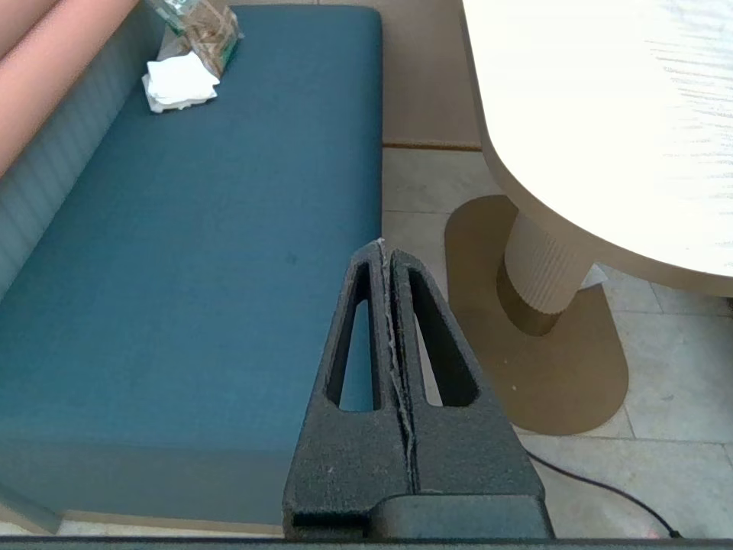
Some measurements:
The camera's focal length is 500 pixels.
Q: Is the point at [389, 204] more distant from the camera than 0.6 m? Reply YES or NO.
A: YES
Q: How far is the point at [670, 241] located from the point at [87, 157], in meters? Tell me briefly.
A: Close to 0.909 m.
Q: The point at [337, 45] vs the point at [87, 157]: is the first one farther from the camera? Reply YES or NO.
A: YES
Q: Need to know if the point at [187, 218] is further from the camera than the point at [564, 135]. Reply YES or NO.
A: YES
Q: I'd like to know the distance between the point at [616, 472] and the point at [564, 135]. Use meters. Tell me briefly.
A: approx 0.827 m
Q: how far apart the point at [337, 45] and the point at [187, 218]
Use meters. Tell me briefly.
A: 0.621 m or so.
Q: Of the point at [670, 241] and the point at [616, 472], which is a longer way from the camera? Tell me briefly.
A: The point at [616, 472] is further away.
